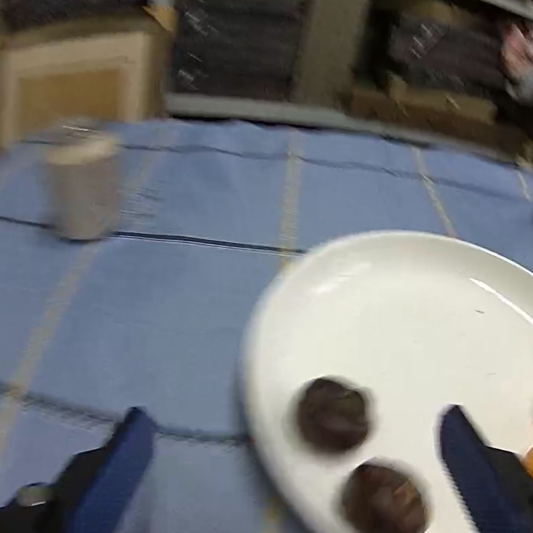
From the image, the width of the dark brown fruit @ x=334, y=411 is estimated at 34 mm.
The nearer to the camera, of the dark brown fruit @ x=334, y=411 and the white plate @ x=430, y=323, is the dark brown fruit.
